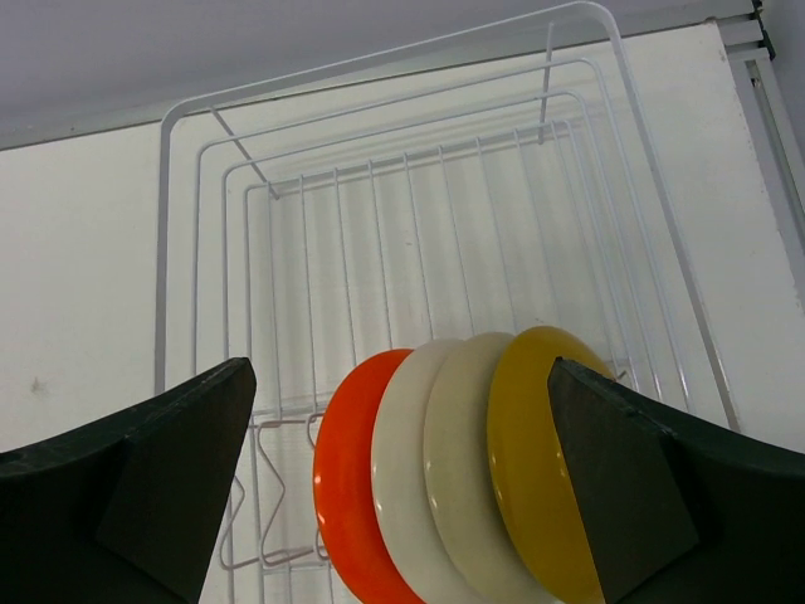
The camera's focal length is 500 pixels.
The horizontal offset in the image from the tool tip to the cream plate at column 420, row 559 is 1.1 cm to the right.
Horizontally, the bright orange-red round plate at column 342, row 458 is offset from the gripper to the left.
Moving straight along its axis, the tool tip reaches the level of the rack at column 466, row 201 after 24.7 cm.
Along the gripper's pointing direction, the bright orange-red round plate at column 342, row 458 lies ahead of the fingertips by 2.0 cm.
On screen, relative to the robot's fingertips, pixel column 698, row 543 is lower.
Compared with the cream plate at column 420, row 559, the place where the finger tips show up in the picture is higher.
